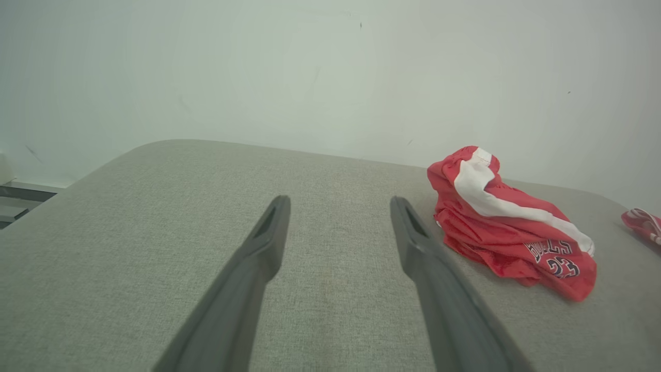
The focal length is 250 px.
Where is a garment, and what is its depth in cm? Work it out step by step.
Position in the image: (508, 228)
Edges: (429, 166), (586, 296)
Apparent size = sqrt((586 - 429)^2 + (296 - 166)^2) = 204 px
True size: about 20.5 cm
Depth = focal length * true size / apparent size = 250 * 20.5 / 204 = 25.1 cm
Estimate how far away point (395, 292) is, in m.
0.23
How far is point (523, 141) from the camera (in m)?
0.69
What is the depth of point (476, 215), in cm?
25.4
